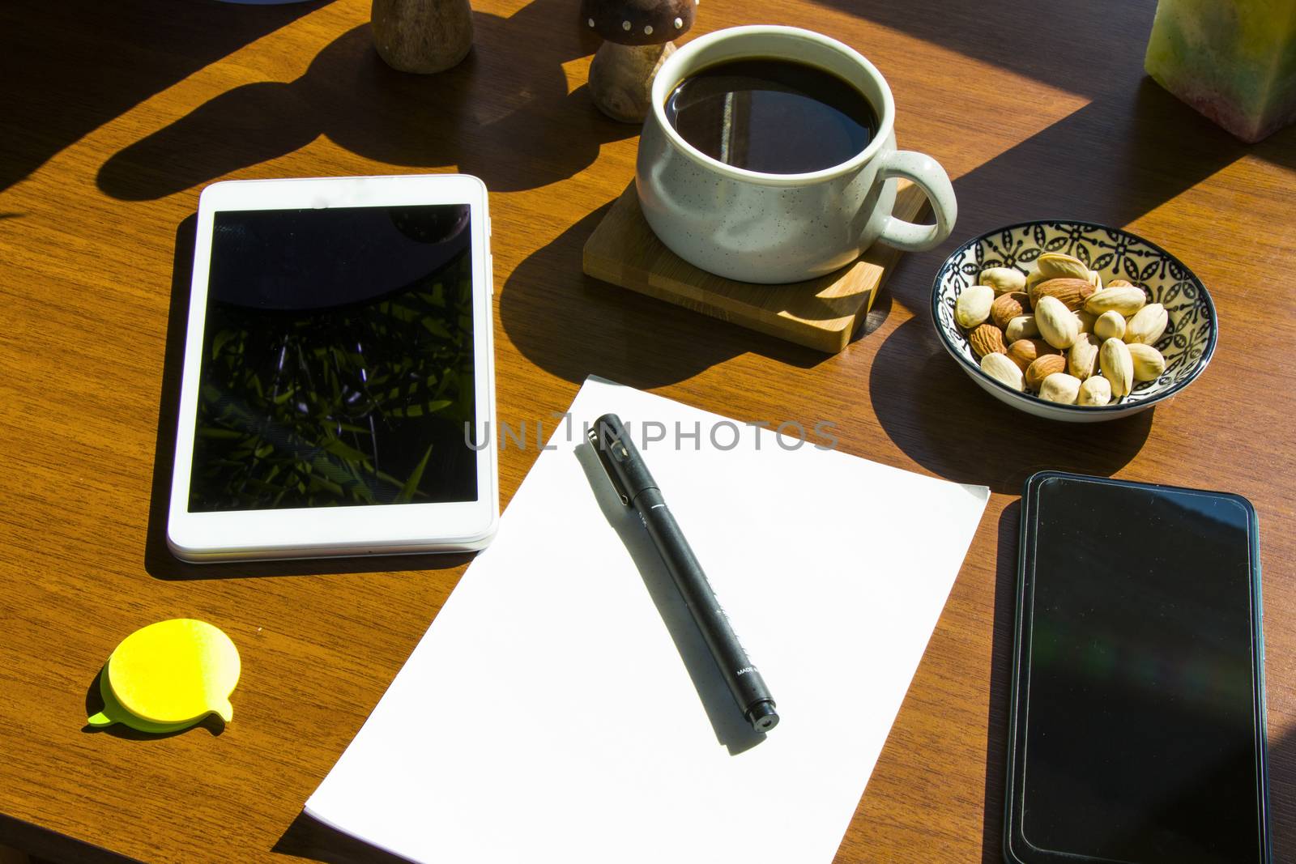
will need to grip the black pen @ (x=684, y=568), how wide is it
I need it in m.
0.012 m
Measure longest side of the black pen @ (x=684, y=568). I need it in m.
0.142 m
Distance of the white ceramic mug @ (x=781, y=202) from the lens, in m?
0.730 m
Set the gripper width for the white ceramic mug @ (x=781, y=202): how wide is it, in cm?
13.7 cm
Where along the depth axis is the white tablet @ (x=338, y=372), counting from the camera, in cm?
74.5 cm
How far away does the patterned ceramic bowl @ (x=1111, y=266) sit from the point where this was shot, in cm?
77.1 cm
